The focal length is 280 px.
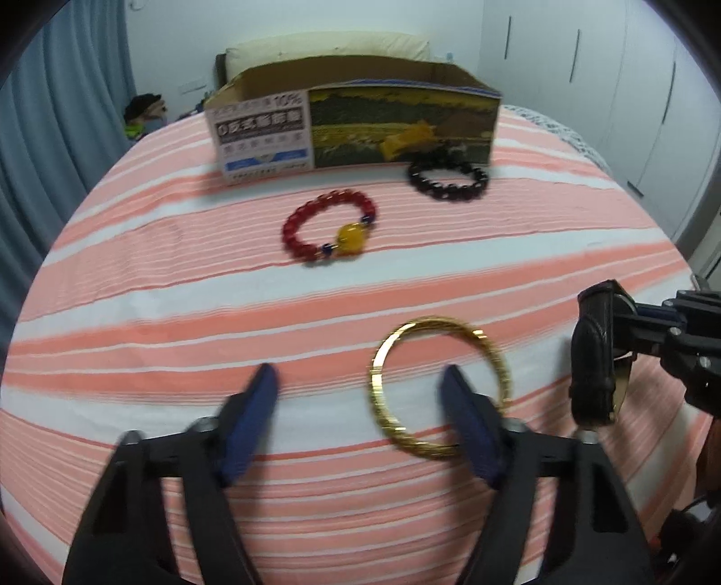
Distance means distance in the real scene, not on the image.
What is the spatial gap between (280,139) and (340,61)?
213mm

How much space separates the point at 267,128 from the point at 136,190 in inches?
8.29

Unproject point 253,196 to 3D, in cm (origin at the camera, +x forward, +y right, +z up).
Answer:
(21.2, -8.8, 8.5)

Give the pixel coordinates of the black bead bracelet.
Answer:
[449,180]

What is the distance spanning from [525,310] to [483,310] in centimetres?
2.9

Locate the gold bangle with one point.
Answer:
[440, 387]

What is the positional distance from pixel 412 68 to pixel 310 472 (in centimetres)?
46.8

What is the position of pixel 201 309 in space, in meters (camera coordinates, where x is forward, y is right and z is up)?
(0.143, -0.091, -0.007)

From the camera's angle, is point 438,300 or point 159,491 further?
point 438,300

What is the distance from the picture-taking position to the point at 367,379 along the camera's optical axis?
12.0cm

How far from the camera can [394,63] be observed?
0.292m

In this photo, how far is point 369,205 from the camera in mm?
189

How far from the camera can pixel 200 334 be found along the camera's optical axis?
0.437 feet

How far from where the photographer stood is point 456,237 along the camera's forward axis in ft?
0.587

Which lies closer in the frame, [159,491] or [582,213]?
[159,491]

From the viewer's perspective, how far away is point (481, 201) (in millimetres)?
208

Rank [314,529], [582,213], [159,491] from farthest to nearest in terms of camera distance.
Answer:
1. [582,213]
2. [314,529]
3. [159,491]

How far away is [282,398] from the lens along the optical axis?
115mm

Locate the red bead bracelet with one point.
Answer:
(329, 232)

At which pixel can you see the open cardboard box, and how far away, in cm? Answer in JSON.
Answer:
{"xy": [356, 131], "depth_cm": 21.1}

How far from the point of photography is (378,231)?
18.2 cm
